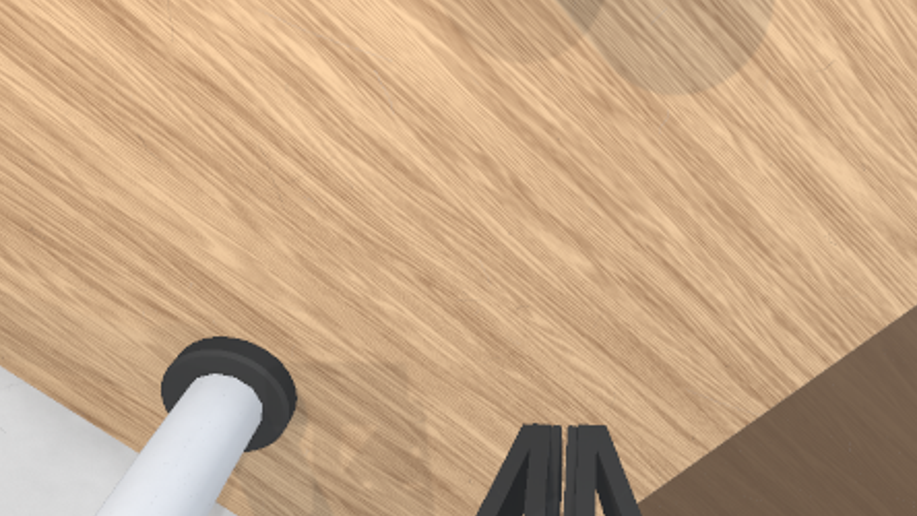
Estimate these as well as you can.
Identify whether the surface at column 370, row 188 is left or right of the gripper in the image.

left

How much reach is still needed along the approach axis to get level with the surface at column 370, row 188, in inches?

12.8 in

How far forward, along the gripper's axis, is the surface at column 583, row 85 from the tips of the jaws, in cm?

34.6 cm

